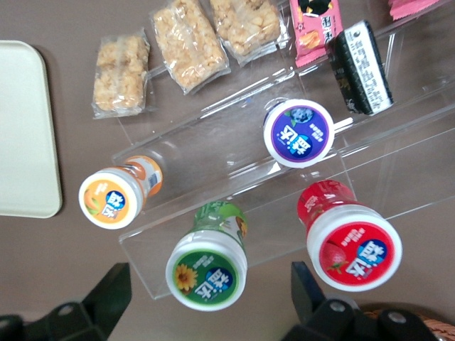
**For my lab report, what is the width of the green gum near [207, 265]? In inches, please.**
about 2.0 in

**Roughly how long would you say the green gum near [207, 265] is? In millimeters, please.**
about 92 mm

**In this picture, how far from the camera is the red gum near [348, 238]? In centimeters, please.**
about 16.8 cm

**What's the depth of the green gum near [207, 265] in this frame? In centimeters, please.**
about 18.2 cm

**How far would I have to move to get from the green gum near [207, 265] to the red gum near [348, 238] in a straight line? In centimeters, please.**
about 9.2 cm

